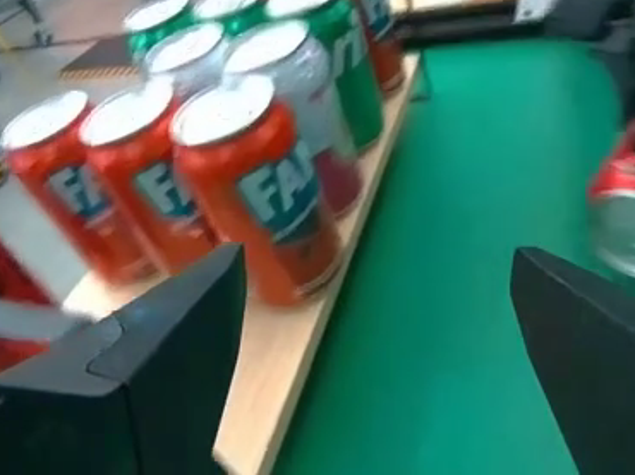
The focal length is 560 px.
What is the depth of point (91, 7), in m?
4.22
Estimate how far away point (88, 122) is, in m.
0.31
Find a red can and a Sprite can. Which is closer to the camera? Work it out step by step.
Red can: pixel (40, 139), depth: about 31.4 cm
Sprite can: pixel (311, 0), depth: about 35.8 cm
Compare the depths: 31.4 < 35.8
Answer: red can
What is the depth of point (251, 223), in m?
0.28
